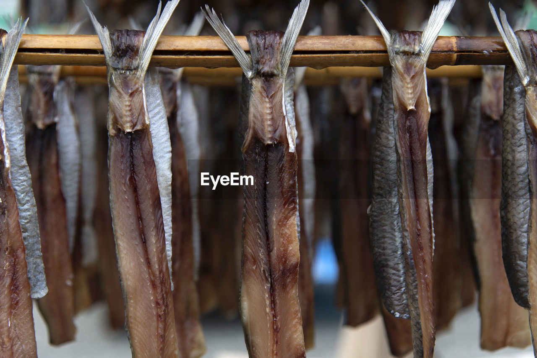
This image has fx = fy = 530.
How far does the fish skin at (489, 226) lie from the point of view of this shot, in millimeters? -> 433
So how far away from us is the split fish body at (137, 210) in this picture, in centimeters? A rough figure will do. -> 36
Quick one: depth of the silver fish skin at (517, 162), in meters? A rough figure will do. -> 0.38
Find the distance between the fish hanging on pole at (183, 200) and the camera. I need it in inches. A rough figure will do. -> 17
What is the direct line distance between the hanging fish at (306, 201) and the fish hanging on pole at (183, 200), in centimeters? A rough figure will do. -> 10
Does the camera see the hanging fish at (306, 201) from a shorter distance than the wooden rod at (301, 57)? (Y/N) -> N
